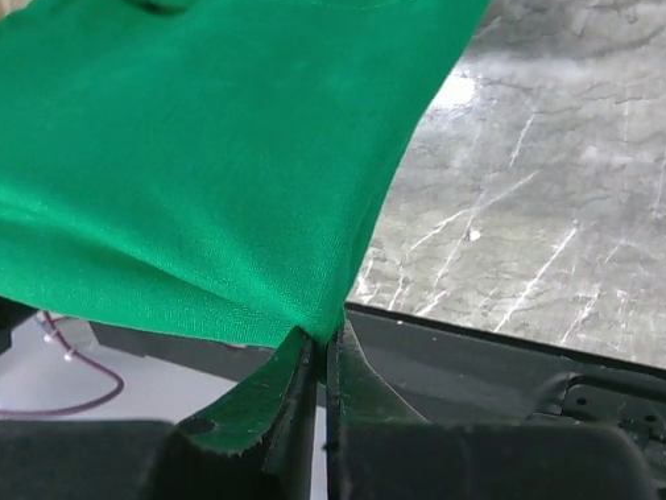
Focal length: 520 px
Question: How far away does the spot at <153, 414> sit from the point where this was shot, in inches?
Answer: Roughly 23.8 inches

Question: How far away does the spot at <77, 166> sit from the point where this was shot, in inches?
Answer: Roughly 7.5 inches

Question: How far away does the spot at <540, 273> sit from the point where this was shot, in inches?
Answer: Roughly 12.2 inches

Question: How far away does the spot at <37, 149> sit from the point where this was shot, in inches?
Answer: Roughly 7.8 inches

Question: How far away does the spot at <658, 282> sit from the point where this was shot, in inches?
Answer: Roughly 11.1 inches

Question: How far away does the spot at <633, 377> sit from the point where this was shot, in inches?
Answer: Roughly 12.5 inches

